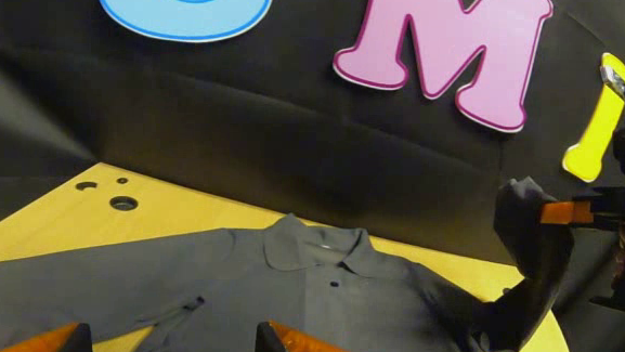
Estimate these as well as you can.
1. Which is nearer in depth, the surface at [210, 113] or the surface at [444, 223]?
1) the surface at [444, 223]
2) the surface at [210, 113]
2
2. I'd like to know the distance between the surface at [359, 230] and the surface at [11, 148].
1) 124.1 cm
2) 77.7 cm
2
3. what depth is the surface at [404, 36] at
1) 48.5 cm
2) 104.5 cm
1
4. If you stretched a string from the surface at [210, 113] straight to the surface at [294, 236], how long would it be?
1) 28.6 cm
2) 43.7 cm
1
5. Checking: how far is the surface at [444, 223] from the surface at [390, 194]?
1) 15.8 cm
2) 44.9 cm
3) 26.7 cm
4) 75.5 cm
1
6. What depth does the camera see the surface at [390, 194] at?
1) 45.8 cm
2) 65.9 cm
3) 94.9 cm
2
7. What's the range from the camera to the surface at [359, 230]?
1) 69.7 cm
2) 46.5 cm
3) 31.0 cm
1
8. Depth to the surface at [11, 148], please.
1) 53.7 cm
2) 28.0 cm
1
